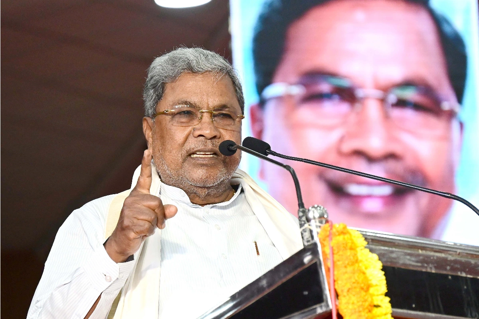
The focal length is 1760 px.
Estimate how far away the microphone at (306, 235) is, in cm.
234.1
